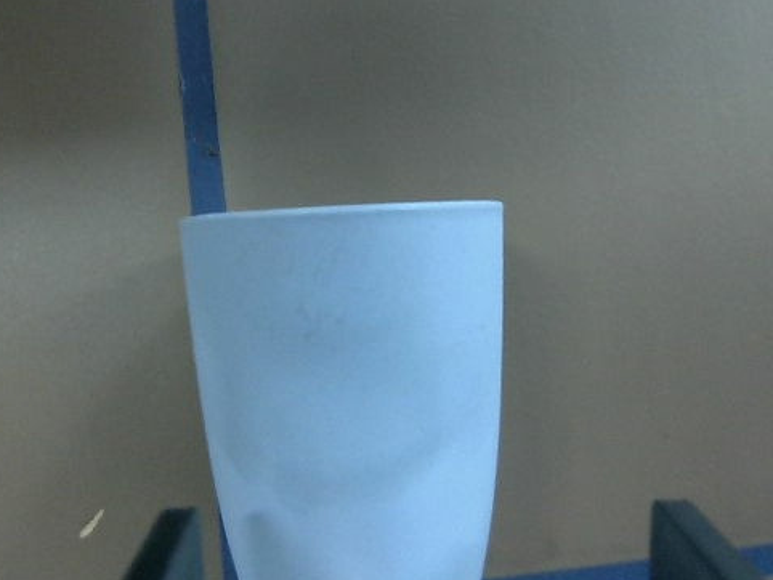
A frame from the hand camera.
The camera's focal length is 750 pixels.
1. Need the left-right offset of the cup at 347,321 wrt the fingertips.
16 mm to the left to line up with the cup at 347,321.
